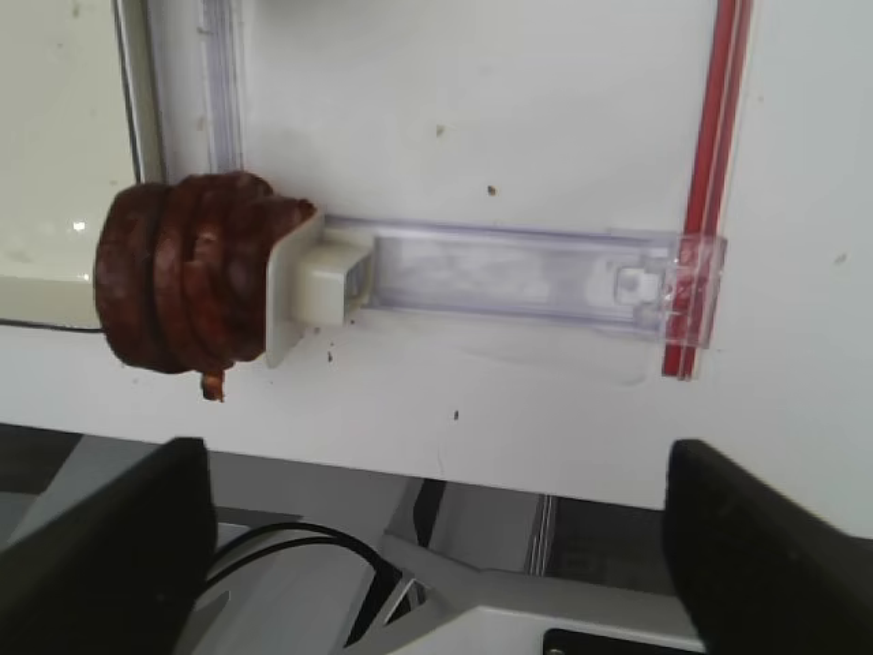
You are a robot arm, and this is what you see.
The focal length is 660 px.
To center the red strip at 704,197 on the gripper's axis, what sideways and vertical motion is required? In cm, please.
right 8.7 centimetres, then up 2.7 centimetres
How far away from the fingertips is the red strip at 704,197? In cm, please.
14.7 centimetres
